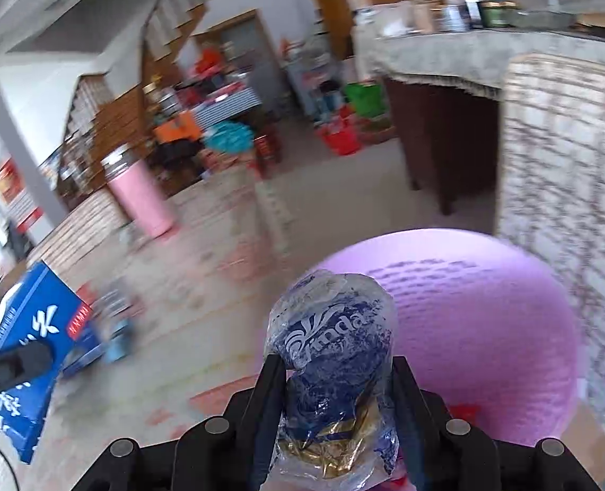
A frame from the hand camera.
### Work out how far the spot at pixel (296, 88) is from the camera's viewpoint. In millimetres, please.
Its depth is about 3816 millimetres.

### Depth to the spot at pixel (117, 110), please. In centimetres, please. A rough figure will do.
Roughly 389 centimetres.

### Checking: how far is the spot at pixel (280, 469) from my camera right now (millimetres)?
94 millimetres from the camera.

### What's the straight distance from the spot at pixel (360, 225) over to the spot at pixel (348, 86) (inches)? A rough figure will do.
Approximately 67 inches.

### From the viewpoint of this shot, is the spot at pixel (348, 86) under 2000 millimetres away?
Nope

